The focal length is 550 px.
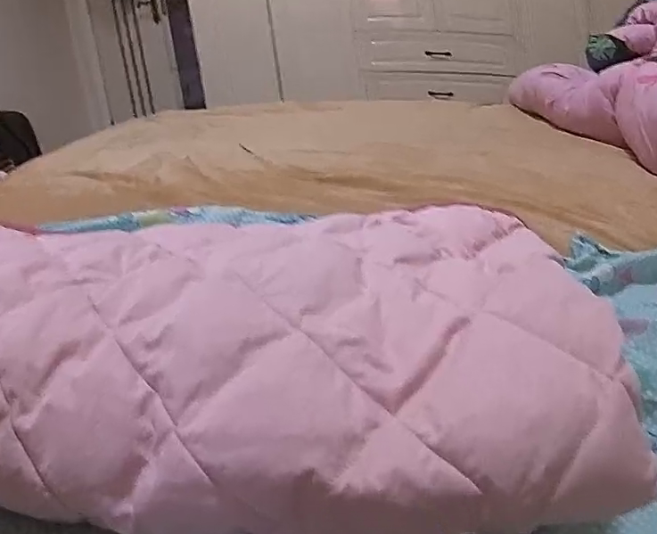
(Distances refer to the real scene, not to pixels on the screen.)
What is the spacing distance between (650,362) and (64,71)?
355.9 cm

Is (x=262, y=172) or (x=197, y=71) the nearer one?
(x=262, y=172)

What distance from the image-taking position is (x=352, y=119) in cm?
143.8

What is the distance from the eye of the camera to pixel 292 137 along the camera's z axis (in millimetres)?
1231

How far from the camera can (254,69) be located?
268.6cm

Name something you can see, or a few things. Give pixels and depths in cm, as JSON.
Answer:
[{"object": "pink quilted padded garment", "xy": [221, 380], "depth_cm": 23.6}]

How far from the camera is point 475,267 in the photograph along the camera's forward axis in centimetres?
30.6

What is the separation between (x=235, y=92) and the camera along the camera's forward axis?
8.980 feet

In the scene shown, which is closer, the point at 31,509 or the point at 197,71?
the point at 31,509

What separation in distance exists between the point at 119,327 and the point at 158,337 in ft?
0.097

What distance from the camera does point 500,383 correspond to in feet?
0.699

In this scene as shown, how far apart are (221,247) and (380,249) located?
0.098 metres

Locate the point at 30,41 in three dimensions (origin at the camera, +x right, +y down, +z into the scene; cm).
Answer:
(-164.4, -144.3, 272.0)

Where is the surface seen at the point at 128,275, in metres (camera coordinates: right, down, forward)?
(-0.121, 0.003, 0.321)

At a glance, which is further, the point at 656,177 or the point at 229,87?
the point at 229,87

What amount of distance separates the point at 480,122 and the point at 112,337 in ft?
4.391

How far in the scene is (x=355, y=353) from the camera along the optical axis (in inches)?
9.60

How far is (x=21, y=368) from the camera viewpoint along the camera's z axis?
0.244m
